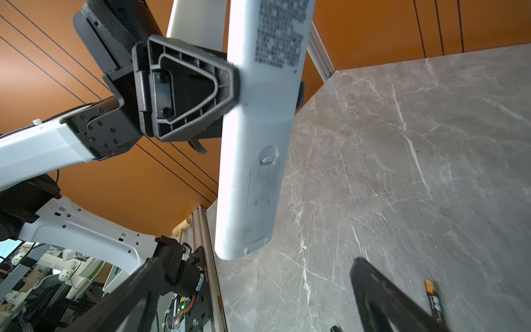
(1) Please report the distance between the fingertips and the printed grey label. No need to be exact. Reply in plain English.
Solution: 11 cm, roughly.
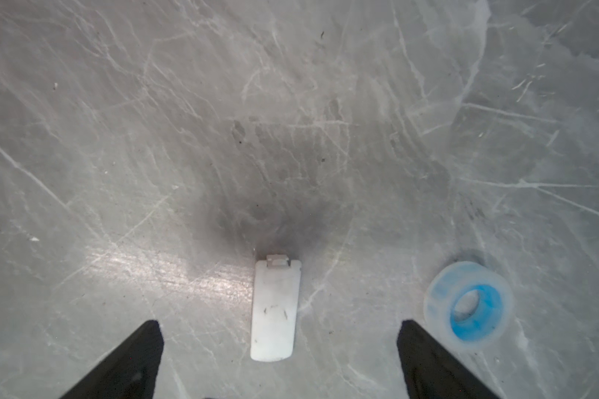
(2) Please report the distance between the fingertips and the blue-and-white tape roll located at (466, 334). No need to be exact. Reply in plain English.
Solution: 13 cm, roughly.
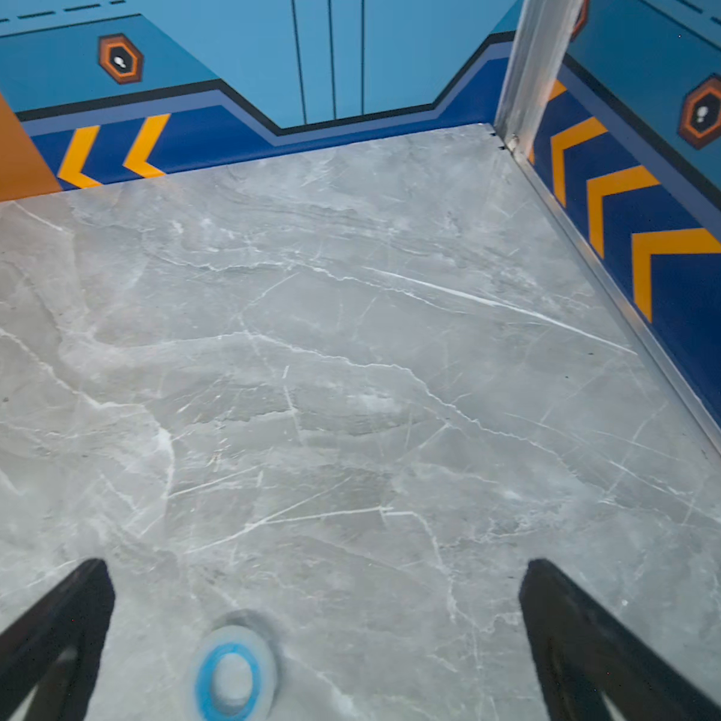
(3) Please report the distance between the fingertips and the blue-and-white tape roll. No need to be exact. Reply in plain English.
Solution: 18 cm, roughly.
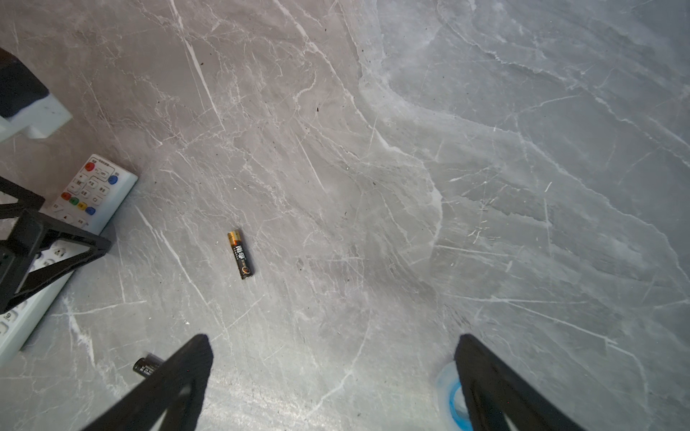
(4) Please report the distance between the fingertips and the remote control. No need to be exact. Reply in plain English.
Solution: 28 cm, roughly.
